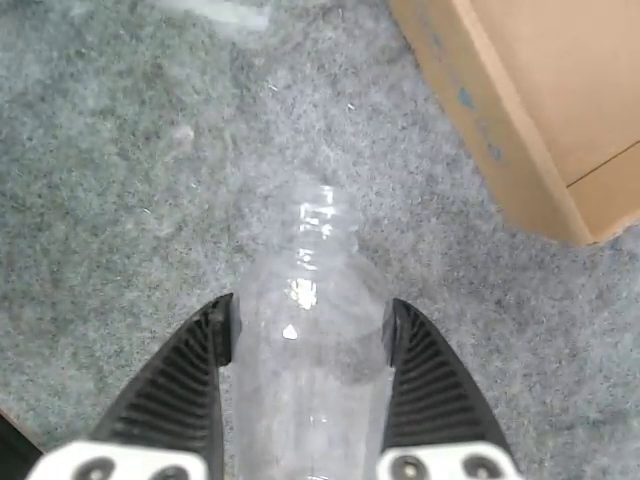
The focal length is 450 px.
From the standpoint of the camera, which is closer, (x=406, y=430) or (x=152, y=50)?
(x=406, y=430)

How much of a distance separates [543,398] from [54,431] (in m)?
0.236

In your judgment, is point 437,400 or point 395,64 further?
point 395,64

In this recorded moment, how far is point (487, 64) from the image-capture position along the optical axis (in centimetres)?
14.0

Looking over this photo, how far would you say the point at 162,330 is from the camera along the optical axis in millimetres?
204

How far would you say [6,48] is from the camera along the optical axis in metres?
0.181

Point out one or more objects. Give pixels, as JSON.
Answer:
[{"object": "clear bottle", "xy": [315, 241]}]

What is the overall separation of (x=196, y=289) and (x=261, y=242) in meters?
0.036

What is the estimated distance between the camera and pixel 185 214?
0.196 meters

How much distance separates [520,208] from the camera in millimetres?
182

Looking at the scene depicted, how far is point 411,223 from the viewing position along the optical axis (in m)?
0.207

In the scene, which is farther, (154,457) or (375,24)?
(375,24)

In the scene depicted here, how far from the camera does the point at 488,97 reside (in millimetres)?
149

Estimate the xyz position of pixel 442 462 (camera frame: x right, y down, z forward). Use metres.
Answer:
(0.019, 0.037, 0.076)

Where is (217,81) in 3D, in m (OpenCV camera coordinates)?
(-0.047, -0.067, 0.189)

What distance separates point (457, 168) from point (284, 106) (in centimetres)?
8.2

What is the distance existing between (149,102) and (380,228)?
0.112 metres

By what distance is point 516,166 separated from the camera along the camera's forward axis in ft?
0.528
